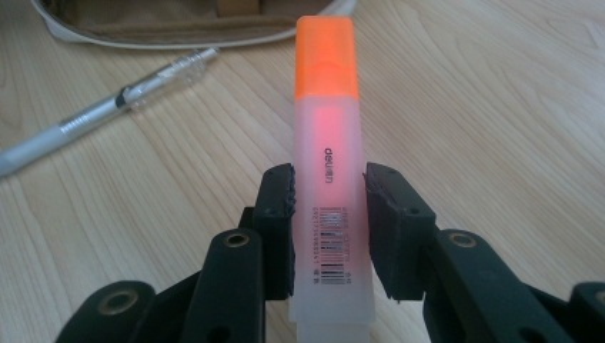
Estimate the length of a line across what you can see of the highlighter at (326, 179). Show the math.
Physical span ≈ 1.8 cm
Endpoints: (296, 179), (363, 179)
Span in the image = 363 - 296 = 67 px
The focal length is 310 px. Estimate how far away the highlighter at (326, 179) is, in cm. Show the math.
Distance from the camera = focal length × physical span / span in the image = 310 × 1.8 / 67 = 8.3 cm
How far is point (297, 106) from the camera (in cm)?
9.4
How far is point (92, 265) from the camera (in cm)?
14.4
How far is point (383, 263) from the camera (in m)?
0.075
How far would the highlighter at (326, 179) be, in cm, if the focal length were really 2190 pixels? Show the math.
Distance from the camera = focal length × physical span / span in the image = 2190 × 1.8 / 67 = 58.8 cm
